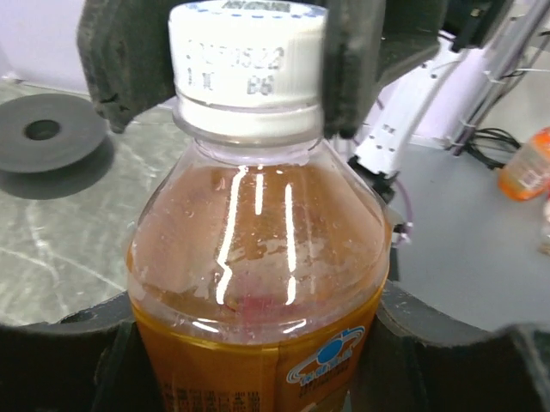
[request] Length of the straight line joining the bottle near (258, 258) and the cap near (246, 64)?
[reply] roughly 3.1 centimeters
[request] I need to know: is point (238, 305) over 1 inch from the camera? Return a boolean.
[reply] true
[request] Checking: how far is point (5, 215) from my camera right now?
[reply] roughly 59.7 centimeters
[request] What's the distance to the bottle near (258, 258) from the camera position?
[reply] roughly 6.2 centimeters
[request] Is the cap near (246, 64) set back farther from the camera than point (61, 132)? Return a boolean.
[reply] false
